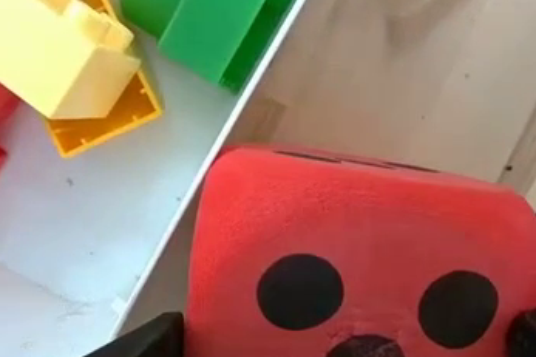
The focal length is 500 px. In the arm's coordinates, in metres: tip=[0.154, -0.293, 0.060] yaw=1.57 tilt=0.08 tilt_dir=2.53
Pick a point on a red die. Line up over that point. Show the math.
Red die: at (357, 331)
Spot straight below the gripper: (342, 329)
Gap right in the picture ≈ 0.002 m
Gap up in the picture ≈ 0.004 m
Picture right, in the arm's axes = (cos(yaw), sin(yaw)) = (cos(1.57), sin(1.57)) = (0.001, 1.000)
Picture up, in the arm's axes = (-sin(yaw), cos(yaw)) = (-1.000, 0.001)
Move = gap right × picture right + gap up × picture up = 0.002 × (0.001, 1.000) + 0.004 × (-1.000, 0.001) = (-0.004, 0.002) m
New position = tip + move = (0.154, -0.293) + (-0.004, 0.002) = (0.150, -0.291) m
Length of the move = √((-0.004)² + 0.002²) = 0.004 m
Lined up before the move (within 0.02 m)? 0.004 < 0.02, so yes
